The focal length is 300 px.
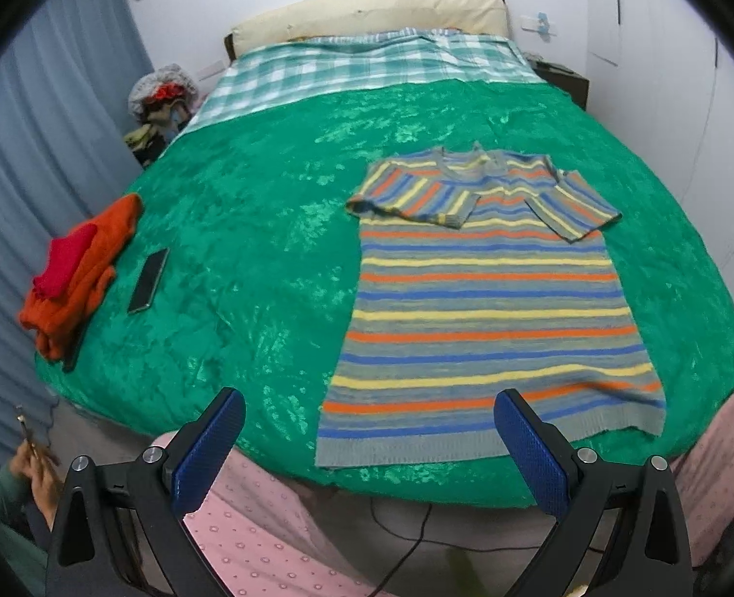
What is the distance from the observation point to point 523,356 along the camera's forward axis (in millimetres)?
291

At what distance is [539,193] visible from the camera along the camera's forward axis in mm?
429

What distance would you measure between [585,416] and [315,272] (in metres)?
0.386

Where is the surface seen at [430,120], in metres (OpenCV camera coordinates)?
(0.165, -0.460, 0.665)

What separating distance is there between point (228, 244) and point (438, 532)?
29.53 inches

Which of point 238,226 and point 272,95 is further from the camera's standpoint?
point 272,95

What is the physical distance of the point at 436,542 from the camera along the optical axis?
0.498 m

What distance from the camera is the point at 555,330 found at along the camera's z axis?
0.298 metres

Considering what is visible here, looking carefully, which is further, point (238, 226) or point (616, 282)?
point (238, 226)

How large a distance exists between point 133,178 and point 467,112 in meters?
1.925

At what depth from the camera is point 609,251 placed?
342mm

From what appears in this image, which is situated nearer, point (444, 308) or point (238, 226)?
point (444, 308)

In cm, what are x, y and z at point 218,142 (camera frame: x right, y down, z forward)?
(-54.7, -57.9, 90.4)

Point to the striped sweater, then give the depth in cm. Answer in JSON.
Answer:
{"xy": [488, 313], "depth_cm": 32.9}

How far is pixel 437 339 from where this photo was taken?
0.322 meters

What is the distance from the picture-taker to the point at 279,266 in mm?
432

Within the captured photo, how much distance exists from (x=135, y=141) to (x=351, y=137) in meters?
1.861

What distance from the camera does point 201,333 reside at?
1.252ft
